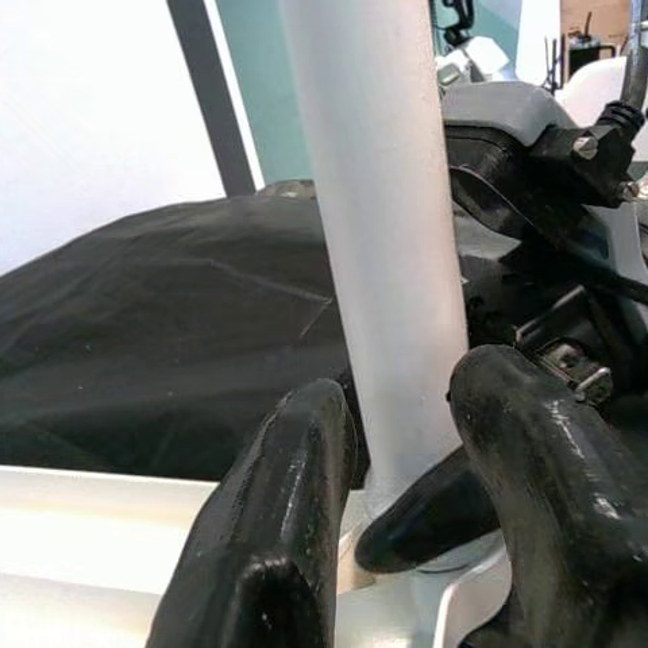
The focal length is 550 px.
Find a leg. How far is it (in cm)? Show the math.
Location: (378, 230)
Edges: (330, 258), (455, 244)
Span in pixels = sqrt((455 - 330)**2 + (258 - 244)**2) = 126 px
Real span ~ 3.3 cm
Depth = focal length * real span / span in pixels = 550 * 3.3 / 126 = 14.4 cm
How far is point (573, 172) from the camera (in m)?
0.14
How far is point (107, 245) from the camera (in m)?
0.60
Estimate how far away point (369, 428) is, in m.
0.16
